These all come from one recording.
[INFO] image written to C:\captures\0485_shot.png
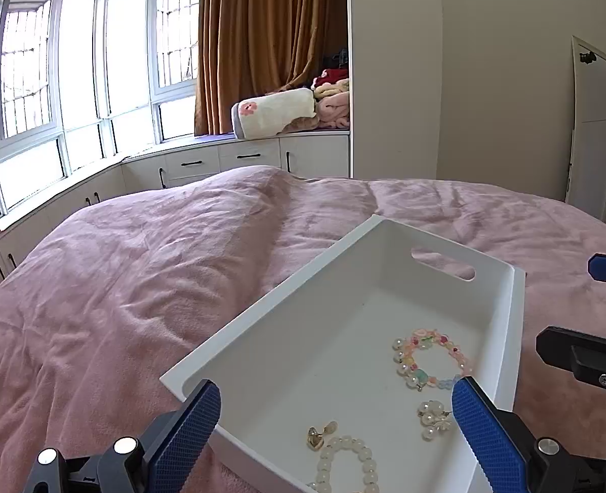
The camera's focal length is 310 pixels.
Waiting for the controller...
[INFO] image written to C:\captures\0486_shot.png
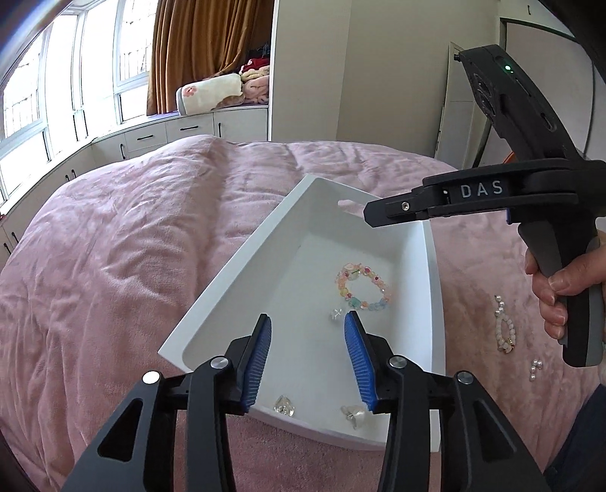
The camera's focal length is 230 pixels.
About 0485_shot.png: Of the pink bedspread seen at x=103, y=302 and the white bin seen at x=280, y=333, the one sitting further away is the pink bedspread.
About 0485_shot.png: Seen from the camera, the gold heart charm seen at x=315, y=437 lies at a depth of 21.6 cm.
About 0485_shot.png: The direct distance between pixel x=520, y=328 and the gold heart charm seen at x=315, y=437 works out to 18.8 cm.
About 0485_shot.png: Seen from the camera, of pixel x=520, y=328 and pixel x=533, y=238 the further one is pixel x=533, y=238.
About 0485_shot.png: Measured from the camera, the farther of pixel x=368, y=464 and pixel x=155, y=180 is pixel x=155, y=180.
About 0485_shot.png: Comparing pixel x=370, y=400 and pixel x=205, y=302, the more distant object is pixel x=205, y=302.
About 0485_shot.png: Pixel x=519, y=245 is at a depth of 48.7 cm.
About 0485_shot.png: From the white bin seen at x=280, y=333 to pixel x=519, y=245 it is 50.3 cm.
